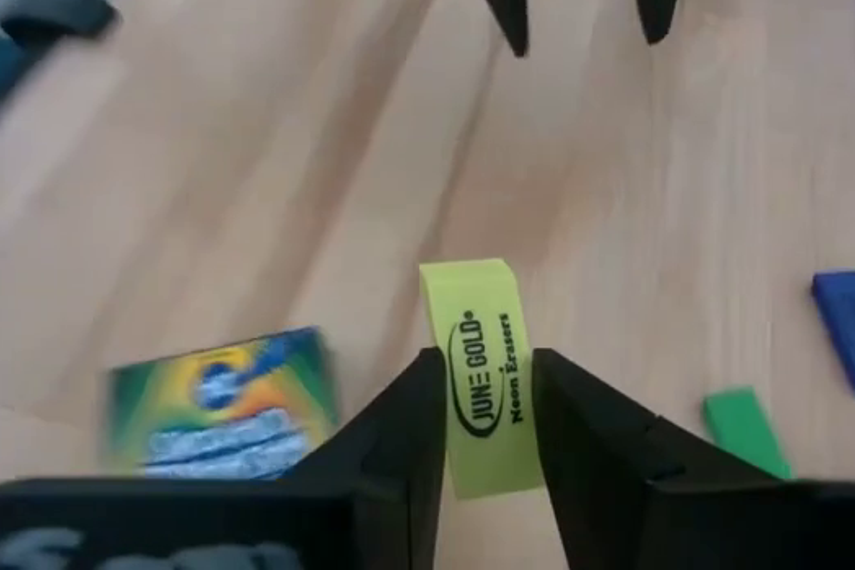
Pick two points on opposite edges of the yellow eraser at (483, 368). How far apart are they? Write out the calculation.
Physical span ≈ 4.5 cm
Opposite edges: (467, 261), (502, 492)
Span in the image = √((502 − 467)² + (492 − 261)²) = 234 px
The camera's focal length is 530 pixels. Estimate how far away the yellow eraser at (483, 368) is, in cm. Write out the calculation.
Depth = focal length × physical span / span in the image = 530 × 4.5 / 234 = 10.2 cm
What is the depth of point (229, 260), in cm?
22.4
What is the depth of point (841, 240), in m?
0.23
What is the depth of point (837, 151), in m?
0.25
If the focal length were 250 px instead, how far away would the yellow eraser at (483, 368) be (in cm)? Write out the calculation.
Depth = focal length × physical span / span in the image = 250 × 4.5 / 234 = 4.8 cm
